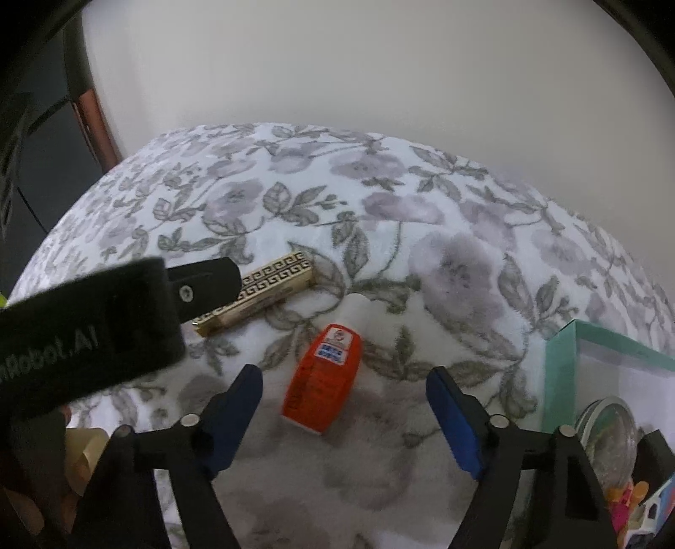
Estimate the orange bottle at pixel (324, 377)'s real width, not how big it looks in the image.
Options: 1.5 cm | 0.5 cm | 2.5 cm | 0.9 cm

2.5 cm

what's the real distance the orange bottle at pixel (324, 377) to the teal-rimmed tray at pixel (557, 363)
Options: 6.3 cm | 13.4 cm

13.4 cm

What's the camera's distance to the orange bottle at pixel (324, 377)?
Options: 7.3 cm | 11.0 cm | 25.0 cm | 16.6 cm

11.0 cm

